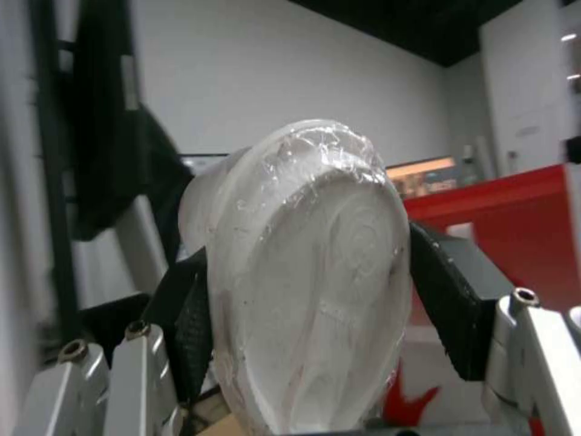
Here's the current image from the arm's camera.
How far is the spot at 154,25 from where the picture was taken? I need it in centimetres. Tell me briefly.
It's about 252 cm away.

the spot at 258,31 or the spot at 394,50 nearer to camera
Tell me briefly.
The spot at 258,31, by the look of it.

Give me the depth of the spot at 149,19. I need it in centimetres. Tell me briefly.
It's roughly 250 cm from the lens.

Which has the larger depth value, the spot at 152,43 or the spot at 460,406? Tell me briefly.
I think the spot at 152,43.

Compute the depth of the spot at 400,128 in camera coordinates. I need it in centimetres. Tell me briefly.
455 cm or so.

